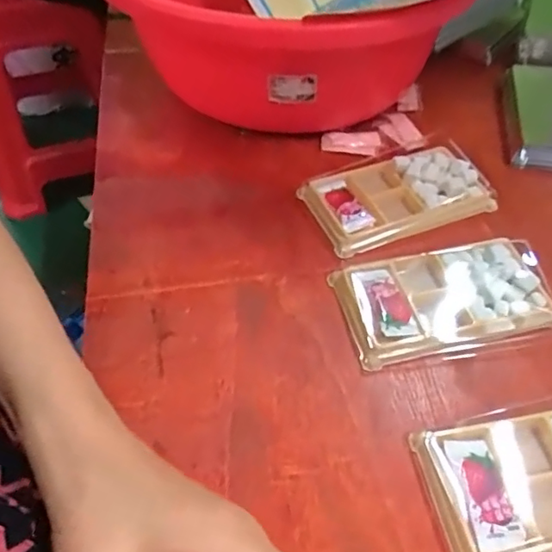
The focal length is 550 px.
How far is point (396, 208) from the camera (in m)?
0.409
